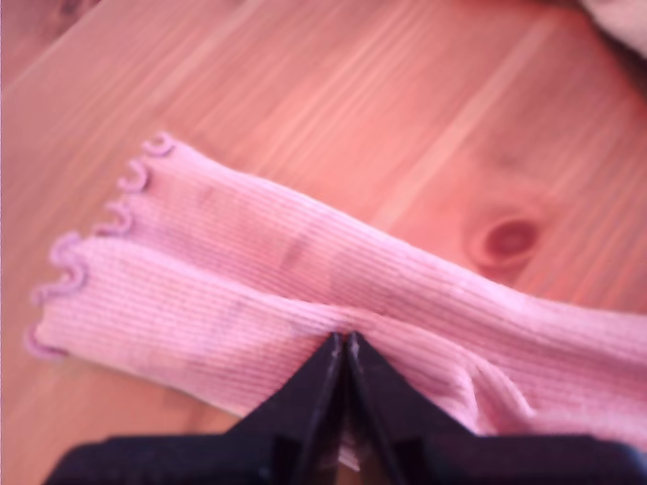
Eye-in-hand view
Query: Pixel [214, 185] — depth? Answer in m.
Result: 0.145 m
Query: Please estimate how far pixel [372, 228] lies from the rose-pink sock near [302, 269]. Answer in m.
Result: 0.024 m
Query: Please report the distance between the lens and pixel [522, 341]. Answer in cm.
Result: 12.2 cm
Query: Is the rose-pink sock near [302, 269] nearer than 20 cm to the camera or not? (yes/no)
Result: Yes
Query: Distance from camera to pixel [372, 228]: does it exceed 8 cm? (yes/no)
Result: Yes
